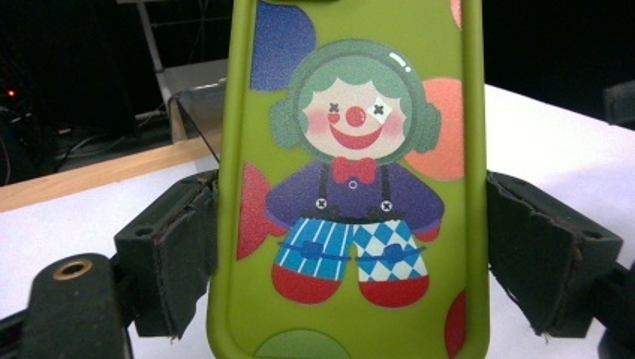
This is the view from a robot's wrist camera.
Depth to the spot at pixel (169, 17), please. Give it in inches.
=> 61.2 in
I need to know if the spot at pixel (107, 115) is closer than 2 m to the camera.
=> Yes
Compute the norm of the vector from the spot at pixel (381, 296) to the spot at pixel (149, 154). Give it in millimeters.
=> 432 mm
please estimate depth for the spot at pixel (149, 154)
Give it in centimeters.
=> 43.4 cm
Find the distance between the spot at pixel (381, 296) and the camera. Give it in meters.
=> 0.081 m
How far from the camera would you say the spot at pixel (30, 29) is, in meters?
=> 1.370 m
